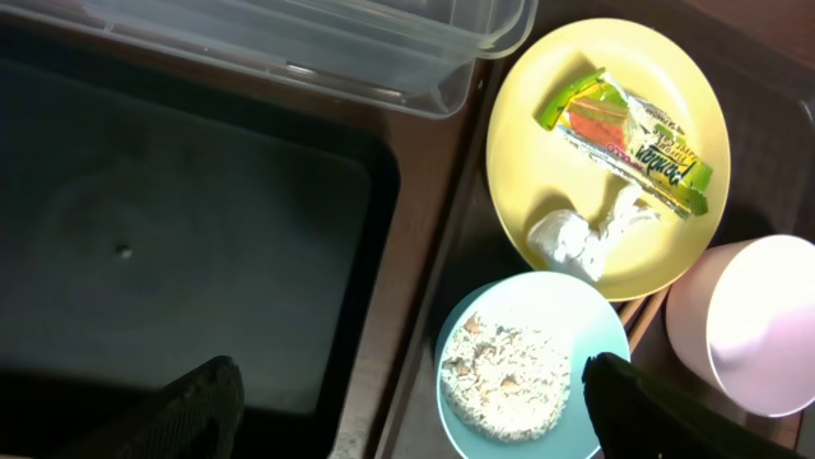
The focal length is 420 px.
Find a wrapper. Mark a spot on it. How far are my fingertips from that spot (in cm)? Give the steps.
Where the fingertips would meet: at (406, 377), depth ~ 9.5 cm
Wrapper: at (624, 133), depth ~ 28.6 cm
Ahead = object depth - fingertip depth = 28.6 - 9.5 = 19.1 cm
Right of the fingertips ~ 14.9 cm
Down from the fingertips ~ -10.1 cm
Straight-line distance = sqrt(ahead**2 + right**2 + down**2) = sqrt(19.1**2 + 14.9**2 + (-10.1)**2) = 26.2 cm
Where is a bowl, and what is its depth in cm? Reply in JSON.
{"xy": [553, 298], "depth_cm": 25.2}
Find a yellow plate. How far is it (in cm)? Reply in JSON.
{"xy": [548, 179], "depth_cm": 28.0}
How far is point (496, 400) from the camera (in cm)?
26.0
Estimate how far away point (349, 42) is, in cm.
19.9
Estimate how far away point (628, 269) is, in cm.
28.8
